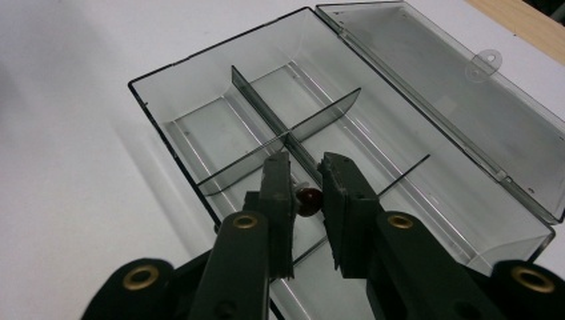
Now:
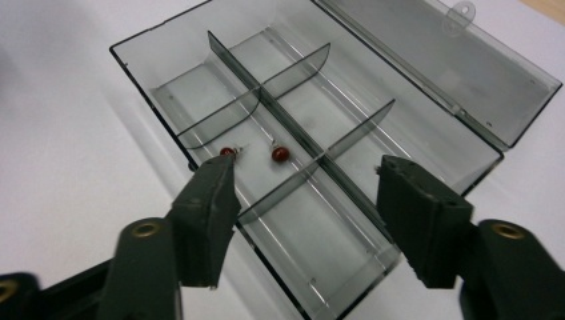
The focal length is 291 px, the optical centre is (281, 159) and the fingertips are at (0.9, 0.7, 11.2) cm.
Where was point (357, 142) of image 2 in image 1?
[385, 194]
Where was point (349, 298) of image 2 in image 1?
out of view
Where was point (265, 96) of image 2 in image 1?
[291, 141]
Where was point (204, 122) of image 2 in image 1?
[227, 169]
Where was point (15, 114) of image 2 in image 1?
[13, 142]
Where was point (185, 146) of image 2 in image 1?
[204, 194]
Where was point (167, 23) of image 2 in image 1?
[191, 58]
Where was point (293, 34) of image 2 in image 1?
[317, 70]
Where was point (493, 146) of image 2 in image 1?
[539, 217]
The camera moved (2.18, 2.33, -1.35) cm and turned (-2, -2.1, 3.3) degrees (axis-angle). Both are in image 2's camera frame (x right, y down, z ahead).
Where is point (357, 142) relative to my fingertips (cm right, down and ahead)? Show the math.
Same point in image 1: (385, 194)
Lens distortion: small
With the camera's turn undone = (385, 194) rotated by (2, 2.1, -3.3) degrees = (398, 178)
Shift in x = 398 - 357 = 41 px
Pixels from centre = 398 - 281 = 117 px
Depth = (focal length * move right - pixels from centre * move ahead) / shift = (291 * 2.18 - 117 * (-1.35)) / 41 = (634.38 - (-157.95)) / 41 = 792.33 / 41 = 19.3 cm
Right of the camera = (x - centre x) * depth / focal length = (357 - 281) * 19.3 / 291 = 5.0 cm
Down from the camera = (y - centre y) * depth / focal length = (142 - 159) * 19.3 / 291 = -1.1 cm
Offset = (right, down, depth) - fingertips = (5.0, -1.1, 19.3) - (0.9, 0.7, 11.2) = (4.1, -1.8, 8.1) cm
Is that point where the fingertips would close? no
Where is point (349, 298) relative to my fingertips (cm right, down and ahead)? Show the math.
Same point in image 1: out of view, so can't triangulate
Estimated depth ~ 12.1 cm
Right of the camera = (x - centre x) * depth / focal length = (349 - 281) * 12.1 / 291 = 2.8 cm
Down from the camera = (y - centre y) * depth / focal length = (298 - 159) * 12.1 / 291 = 5.8 cm
Offset = (right, down, depth) - fingertips = (2.8, 5.8, 12.1) - (0.9, 0.7, 11.2) = (1.9, 5.1, 0.9) cm
Is that point where the fingertips would close? no
